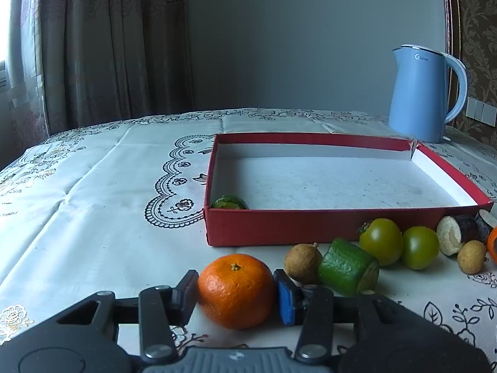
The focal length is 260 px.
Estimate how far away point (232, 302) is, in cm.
12.5
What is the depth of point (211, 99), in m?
1.277
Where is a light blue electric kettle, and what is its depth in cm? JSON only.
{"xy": [419, 103], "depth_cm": 46.0}
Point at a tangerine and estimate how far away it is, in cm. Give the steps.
Position in the image: (236, 286)
Endpoints: (199, 293), (275, 289)
Span in the image = sqrt((275 - 199)**2 + (293 - 289)**2) = 76 px
Actual span ~ 4.0 cm
Distance from the camera = focal length * actual span / span in the image = 260 * 4.0 / 76 = 13.7 cm
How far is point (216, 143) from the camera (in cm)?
32.3
